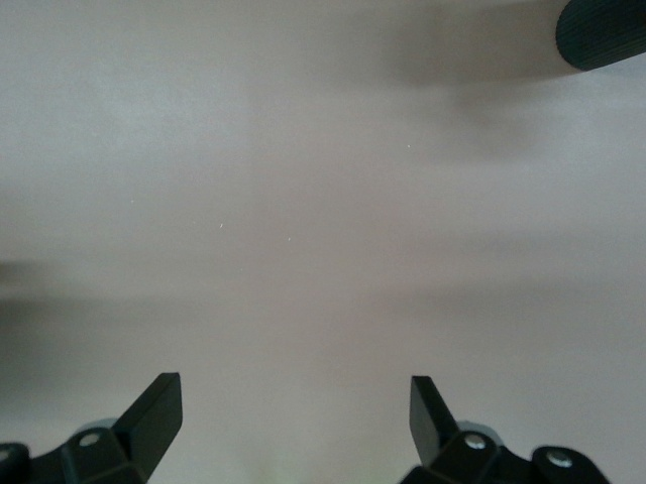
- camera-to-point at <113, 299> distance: 0.586 metres
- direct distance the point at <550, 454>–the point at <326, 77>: 0.500 metres
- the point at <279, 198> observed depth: 0.549 metres
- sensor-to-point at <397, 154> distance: 0.534 metres
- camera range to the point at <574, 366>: 0.597 metres
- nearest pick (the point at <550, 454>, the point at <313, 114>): the point at <550, 454>
